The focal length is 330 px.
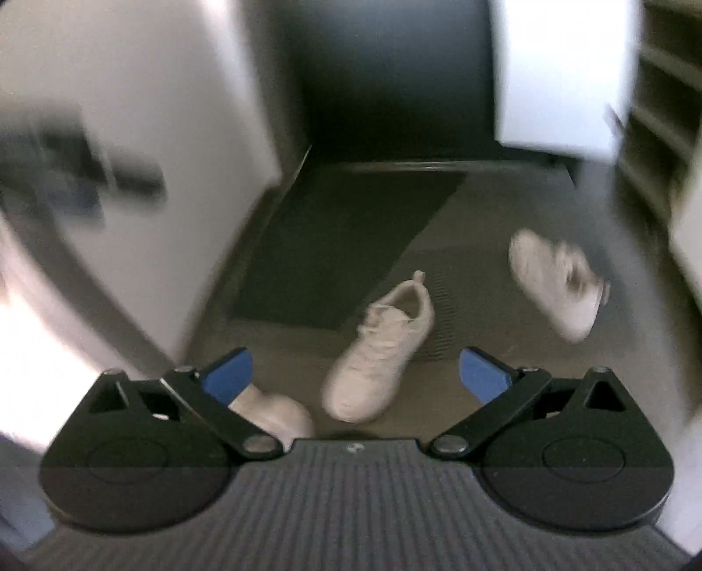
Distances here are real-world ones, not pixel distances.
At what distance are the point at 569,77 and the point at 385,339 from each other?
74.1 centimetres

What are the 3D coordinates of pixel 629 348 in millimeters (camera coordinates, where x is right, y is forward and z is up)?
(564, 497, -139)

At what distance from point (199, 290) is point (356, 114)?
0.705 metres

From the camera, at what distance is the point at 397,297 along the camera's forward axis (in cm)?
64.5

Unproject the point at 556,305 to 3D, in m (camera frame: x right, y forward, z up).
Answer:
(0.366, 0.526, -0.043)

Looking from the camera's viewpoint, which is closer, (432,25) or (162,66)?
(162,66)

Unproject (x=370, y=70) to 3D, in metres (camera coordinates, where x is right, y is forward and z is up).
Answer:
(0.036, 0.832, 0.630)

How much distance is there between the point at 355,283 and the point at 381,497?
684mm

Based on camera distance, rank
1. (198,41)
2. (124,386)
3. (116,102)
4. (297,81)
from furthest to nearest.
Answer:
(297,81)
(198,41)
(116,102)
(124,386)

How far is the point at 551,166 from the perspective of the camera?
88.6 cm

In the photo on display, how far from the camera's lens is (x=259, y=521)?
0.130 ft

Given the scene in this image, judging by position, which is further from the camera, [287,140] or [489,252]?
[287,140]

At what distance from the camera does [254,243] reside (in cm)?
88.5

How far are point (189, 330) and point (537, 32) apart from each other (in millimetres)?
1057

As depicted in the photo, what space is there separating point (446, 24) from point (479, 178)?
0.494 m

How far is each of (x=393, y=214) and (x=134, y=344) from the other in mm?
707

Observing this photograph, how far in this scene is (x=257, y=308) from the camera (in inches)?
28.45

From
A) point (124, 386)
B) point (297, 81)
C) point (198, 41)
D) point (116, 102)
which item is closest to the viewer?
point (124, 386)

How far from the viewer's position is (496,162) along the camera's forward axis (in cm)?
94.0

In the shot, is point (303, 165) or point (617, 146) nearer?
point (617, 146)

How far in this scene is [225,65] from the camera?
0.727 m

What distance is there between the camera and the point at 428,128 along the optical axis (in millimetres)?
926

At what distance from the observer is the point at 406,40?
741 mm
